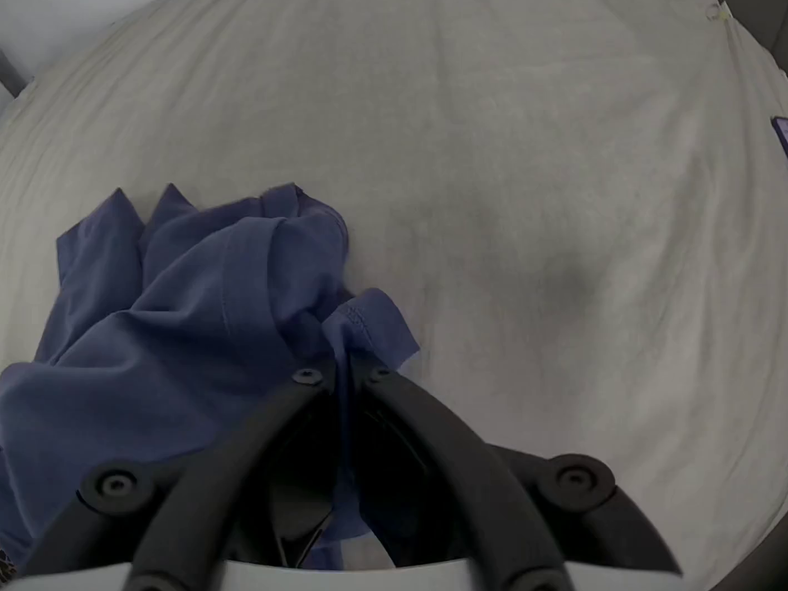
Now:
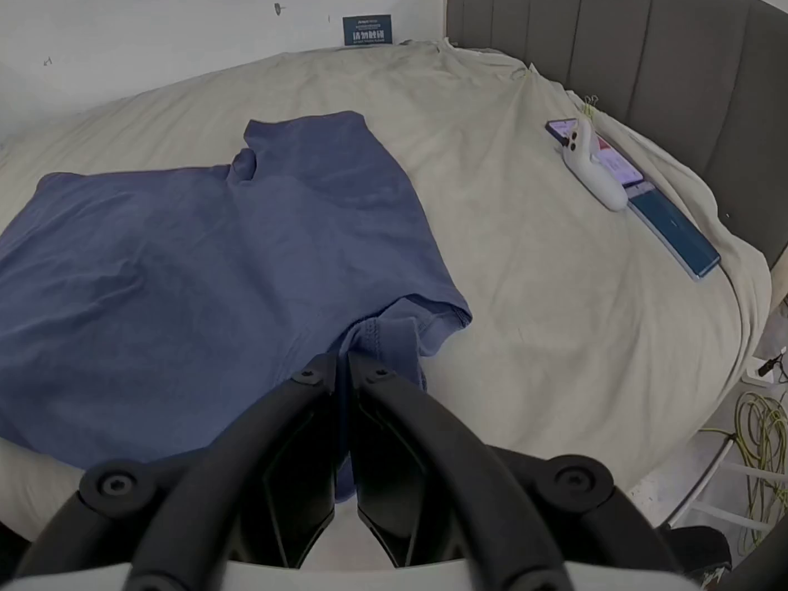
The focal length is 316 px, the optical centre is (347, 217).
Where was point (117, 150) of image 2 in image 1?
[142, 74]
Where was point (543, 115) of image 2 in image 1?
[764, 101]
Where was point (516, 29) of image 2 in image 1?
out of view
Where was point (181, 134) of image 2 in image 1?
[236, 39]
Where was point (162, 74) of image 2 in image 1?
out of view
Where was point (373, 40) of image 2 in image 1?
out of view
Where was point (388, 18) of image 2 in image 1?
out of view
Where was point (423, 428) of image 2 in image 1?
on the gripper
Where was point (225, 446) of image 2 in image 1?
on the gripper
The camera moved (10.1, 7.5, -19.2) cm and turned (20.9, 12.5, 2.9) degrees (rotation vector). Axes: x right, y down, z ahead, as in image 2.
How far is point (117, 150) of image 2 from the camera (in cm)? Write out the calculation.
Match in image 1: (142, 74)
Lens distortion: too large to triangulate
Depth ≈ 48.5 cm
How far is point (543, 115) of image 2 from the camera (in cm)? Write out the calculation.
Match in image 1: (764, 101)
Lens distortion: too large to triangulate
Depth ≈ 44.1 cm
